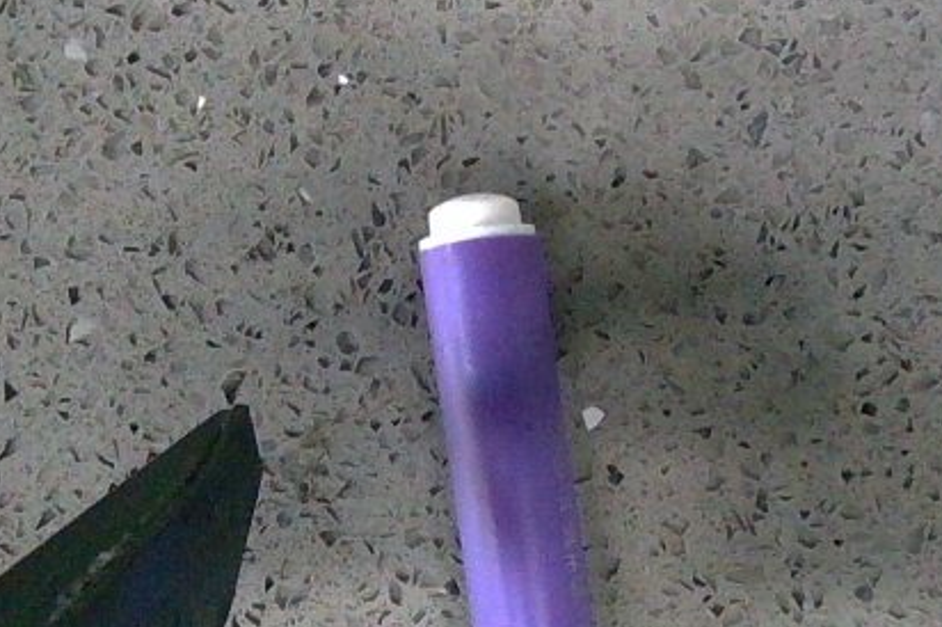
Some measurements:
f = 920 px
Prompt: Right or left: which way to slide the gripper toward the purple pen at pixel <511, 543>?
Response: left

